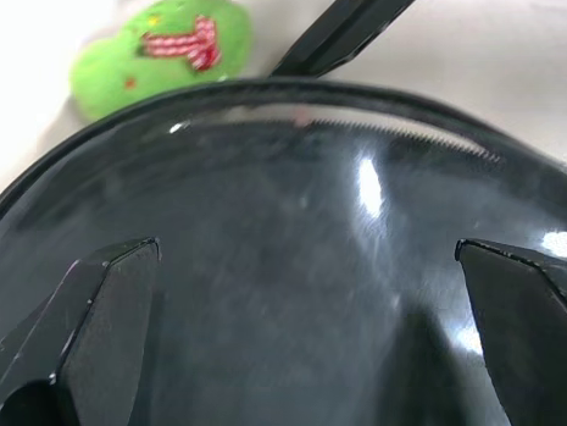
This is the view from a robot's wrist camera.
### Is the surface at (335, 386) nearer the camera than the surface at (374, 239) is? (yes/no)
yes

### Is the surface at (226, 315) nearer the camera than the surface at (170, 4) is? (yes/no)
yes

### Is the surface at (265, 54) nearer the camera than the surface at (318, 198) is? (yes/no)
no

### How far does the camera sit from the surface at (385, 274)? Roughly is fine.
122 millimetres

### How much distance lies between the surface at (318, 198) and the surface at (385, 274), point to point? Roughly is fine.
28 millimetres

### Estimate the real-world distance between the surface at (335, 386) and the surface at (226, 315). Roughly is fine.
30 millimetres

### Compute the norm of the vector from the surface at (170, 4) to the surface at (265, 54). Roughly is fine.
44 millimetres

